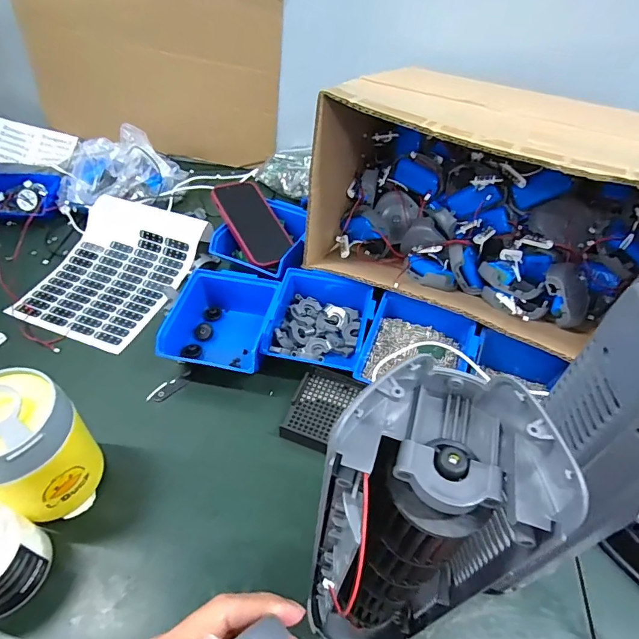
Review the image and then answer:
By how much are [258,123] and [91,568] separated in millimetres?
744

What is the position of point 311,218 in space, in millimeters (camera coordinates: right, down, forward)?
(-9, -126, 544)

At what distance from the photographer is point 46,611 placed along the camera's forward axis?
372 millimetres

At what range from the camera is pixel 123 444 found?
0.475 m

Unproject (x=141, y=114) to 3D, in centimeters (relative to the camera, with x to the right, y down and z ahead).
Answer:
(-33.7, -38.9, 82.8)

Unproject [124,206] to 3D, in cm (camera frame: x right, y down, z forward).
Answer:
(-31.7, -18.4, 71.0)

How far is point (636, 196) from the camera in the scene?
527 millimetres

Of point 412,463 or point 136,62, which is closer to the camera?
point 412,463

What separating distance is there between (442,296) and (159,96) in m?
0.647

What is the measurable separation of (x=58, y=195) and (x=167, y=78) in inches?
11.32

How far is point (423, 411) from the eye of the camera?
7.38 inches

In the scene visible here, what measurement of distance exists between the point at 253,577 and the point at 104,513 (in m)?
0.160

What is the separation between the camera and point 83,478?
0.406 m

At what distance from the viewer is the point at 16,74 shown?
933 mm

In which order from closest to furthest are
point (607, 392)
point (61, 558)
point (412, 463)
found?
point (412, 463)
point (607, 392)
point (61, 558)

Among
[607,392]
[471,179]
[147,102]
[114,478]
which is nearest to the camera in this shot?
[607,392]

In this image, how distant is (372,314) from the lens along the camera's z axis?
1.721 feet

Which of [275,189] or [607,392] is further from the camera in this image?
[275,189]

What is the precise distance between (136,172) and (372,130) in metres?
0.404

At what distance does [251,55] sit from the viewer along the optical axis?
75.5 centimetres

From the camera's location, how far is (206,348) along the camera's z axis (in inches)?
21.82

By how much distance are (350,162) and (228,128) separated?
357mm

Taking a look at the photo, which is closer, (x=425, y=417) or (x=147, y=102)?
(x=425, y=417)
